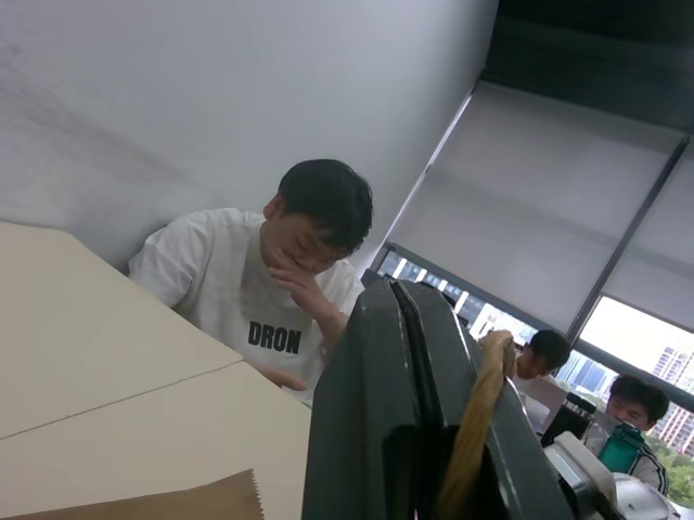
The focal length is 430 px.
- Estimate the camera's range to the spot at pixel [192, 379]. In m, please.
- 0.525 m
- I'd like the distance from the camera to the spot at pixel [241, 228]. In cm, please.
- 93.6 cm
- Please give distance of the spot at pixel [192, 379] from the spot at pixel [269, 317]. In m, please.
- 0.427 m
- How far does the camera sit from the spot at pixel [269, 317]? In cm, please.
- 95.0 cm
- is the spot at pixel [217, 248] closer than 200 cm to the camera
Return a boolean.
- true
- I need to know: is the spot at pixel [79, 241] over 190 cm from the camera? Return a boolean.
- false
